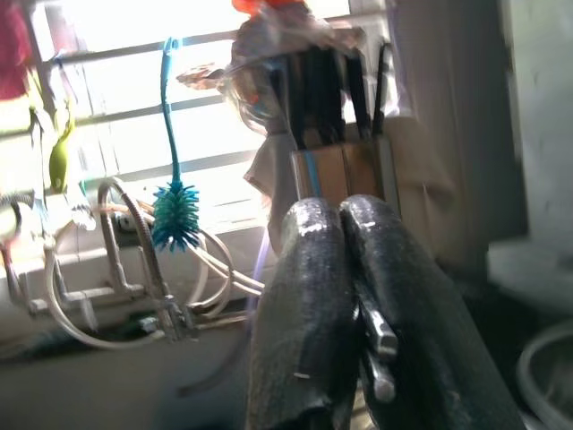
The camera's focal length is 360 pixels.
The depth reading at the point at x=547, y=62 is 16.2 inches.
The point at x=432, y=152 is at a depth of 18.8 inches.
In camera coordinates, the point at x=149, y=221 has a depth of 17.7 inches.
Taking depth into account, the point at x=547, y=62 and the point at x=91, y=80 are 25.3 inches apart.
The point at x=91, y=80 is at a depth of 23.0 inches.
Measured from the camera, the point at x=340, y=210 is 3.4 inches away.
